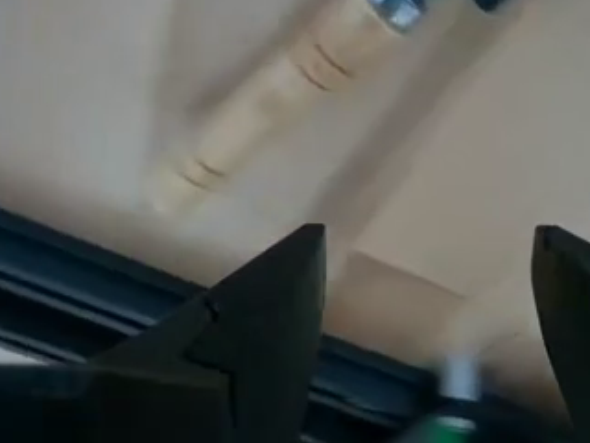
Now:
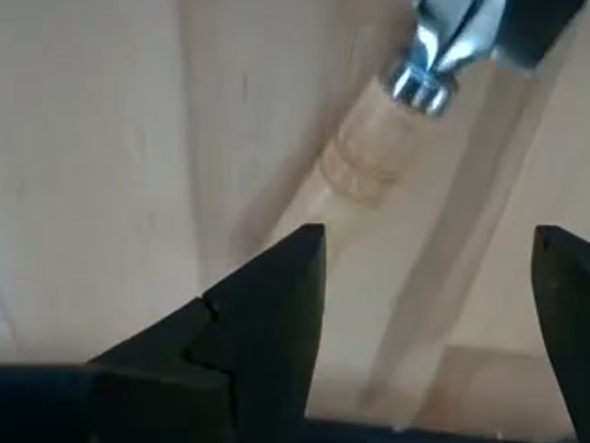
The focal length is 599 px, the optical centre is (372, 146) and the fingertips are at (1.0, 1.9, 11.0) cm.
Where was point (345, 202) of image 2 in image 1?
[305, 83]
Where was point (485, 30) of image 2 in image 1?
out of view
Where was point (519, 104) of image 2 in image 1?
[473, 39]
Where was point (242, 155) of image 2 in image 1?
[220, 24]
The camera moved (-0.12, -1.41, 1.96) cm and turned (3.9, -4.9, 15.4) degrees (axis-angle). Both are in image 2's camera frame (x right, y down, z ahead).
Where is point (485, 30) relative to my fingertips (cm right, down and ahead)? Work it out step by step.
Same point in image 1: out of view, so can't triangulate
Depth ≈ 11.3 cm
Right of the camera = (x − centre x) × depth ÷ focal length = (485 − 372) × 11.3 ÷ 599 = 2.1 cm
Down from the camera = (y − centre y) × depth ÷ focal length = (30 − 146) × 11.3 ÷ 599 = -2.2 cm
From the fingertips = (right, down, depth) − fingertips = (2.1, -2.2, 11.3) − (1.0, 1.9, 11.0) = (1.1, -4.1, 0.3) cm
Between the fingers? no
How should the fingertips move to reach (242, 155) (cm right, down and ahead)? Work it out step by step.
Same point in image 1: (220, 24)
Lens distortion: small
Corrected for the turn = (220, 24) rotated by (-3.9, 4.9, -15.4) degrees = (253, 104)
Shift in y = 104 − 155 = -51 px
Pixels from centre = 104 − 146 = -42 px
Depth = (focal length × move down − pixels from centre × move ahead) ÷ shift = (599 × (-1.41) − (-42) × 1.96) ÷ (-51) = (-844.59 − (-82.32)) ÷ (-51) = -762.27 ÷ (-51) = 14.9 cm
Right of the camera = (x − centre x) × depth ÷ focal length = (242 − 372) × 14.9 ÷ 599 = -3.2 cm
Down from the camera = (y − centre y) × depth ÷ focal length = (155 − 146) × 14.9 ÷ 599 = 0.2 cm
From the fingertips = (right, down, depth) − fingertips = (-3.2, 0.2, 14.9) − (1.0, 1.9, 11.0) = (-4.2, -1.7, 3.9) cm
Between the fingers? no
